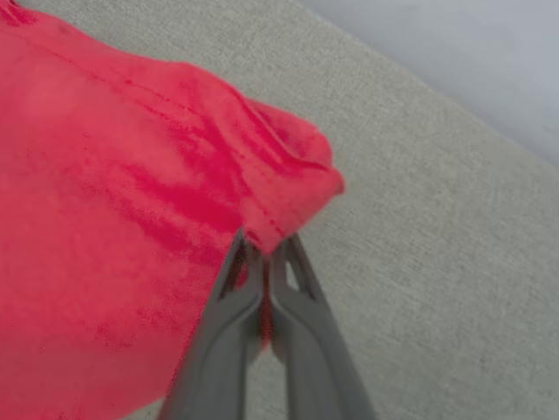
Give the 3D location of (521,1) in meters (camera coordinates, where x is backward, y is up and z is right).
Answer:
(-0.291, 0.142, 0.164)

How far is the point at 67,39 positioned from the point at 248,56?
0.09 m

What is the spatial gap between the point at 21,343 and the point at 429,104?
0.766ft

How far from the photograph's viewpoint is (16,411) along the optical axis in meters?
0.15

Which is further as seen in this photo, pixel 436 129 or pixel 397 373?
pixel 436 129

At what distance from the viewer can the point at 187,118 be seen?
18.3 cm

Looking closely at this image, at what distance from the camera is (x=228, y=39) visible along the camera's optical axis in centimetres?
21.8

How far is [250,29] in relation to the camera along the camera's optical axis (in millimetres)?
224

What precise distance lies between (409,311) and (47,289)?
159 millimetres

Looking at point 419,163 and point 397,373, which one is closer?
point 397,373

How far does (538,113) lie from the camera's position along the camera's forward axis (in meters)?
0.36

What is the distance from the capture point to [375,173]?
0.22 meters

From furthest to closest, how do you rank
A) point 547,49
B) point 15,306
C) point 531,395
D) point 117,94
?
point 547,49 > point 531,395 > point 117,94 > point 15,306

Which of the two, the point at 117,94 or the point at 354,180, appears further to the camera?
the point at 354,180

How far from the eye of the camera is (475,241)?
0.741 feet

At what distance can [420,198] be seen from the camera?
0.22m

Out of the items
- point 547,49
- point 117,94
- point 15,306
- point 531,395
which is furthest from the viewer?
point 547,49

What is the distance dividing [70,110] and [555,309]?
25.9 cm

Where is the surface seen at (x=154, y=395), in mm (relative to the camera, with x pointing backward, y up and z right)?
(-164, -72, -49)

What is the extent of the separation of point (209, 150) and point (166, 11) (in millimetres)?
86

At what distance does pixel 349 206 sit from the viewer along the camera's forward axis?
8.22 inches

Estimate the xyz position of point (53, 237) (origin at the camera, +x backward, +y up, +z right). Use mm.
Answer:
(-169, -11, -92)

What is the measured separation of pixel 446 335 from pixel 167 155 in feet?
0.50
